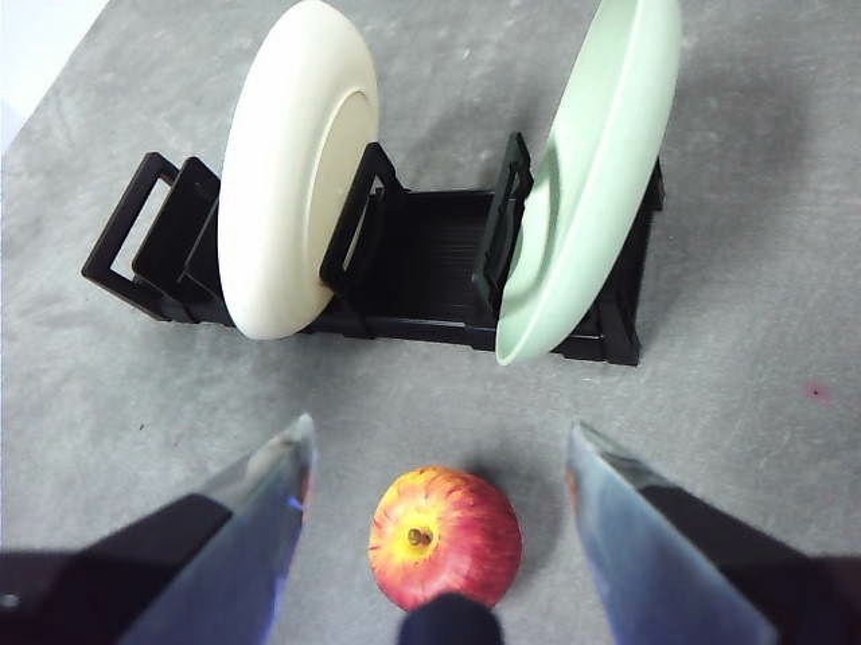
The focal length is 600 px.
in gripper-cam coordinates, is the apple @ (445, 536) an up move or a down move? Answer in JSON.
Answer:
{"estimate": "down"}
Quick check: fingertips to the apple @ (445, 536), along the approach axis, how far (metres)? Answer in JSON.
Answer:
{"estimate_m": 0.102}
